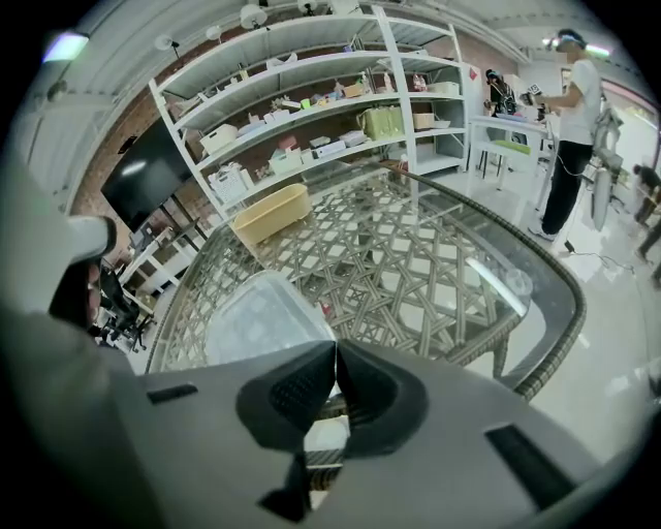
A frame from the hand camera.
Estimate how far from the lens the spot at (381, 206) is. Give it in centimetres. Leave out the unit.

28.1

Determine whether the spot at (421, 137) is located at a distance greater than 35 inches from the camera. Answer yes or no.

Yes

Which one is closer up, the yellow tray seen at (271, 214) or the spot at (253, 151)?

yellow tray seen at (271, 214)

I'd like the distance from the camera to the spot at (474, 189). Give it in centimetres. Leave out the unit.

134.2

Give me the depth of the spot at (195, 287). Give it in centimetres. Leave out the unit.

27.6

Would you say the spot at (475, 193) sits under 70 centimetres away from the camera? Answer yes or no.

No

